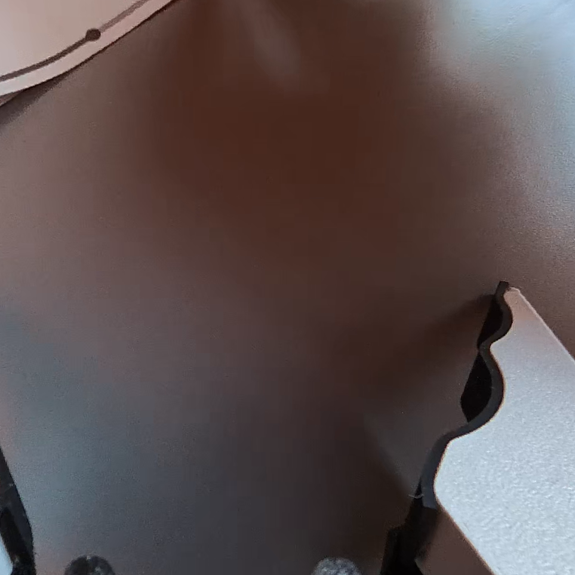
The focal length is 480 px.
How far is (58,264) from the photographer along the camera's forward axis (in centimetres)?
13.6

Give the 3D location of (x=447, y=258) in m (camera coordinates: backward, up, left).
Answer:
(-0.151, 0.008, -0.045)

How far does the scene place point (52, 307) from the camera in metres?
0.133

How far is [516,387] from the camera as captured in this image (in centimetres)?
9.3

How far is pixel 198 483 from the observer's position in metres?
0.127

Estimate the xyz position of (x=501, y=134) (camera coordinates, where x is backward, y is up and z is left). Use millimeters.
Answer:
(-163, 47, -64)

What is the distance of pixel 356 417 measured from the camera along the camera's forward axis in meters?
0.137

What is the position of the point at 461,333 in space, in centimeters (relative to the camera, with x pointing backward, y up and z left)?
(-14.6, -1.4, -4.8)

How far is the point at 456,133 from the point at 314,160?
45mm

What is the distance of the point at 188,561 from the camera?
122 millimetres

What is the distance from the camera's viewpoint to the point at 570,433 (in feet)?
0.277

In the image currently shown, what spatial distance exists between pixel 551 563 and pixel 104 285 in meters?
0.119

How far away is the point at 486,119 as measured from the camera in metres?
0.163

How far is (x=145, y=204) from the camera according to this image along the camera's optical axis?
0.144m
